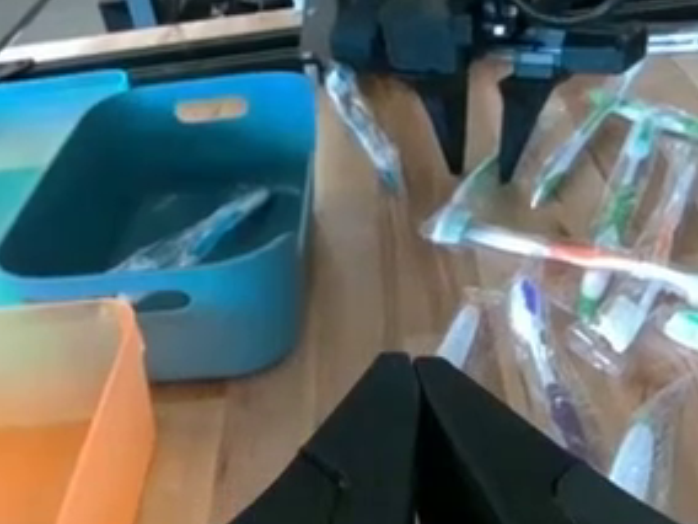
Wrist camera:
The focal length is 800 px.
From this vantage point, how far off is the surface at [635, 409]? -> roughly 34.3cm
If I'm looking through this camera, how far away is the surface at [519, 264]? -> roughly 43.6cm
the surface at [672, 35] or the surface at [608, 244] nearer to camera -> the surface at [608, 244]
